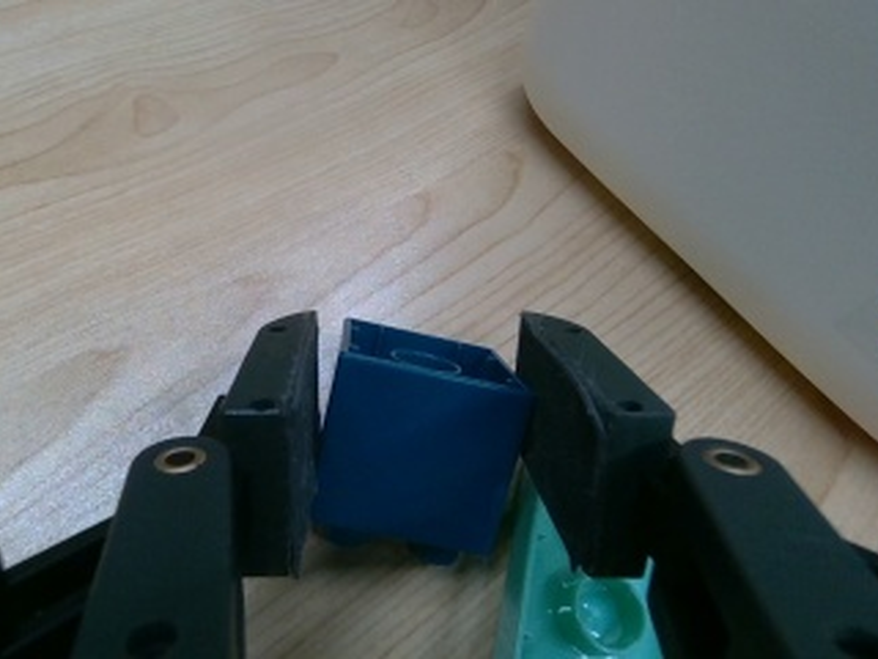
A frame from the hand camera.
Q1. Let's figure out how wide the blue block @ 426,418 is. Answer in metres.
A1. about 0.027m

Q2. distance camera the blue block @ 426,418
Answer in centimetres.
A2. about 8.2cm

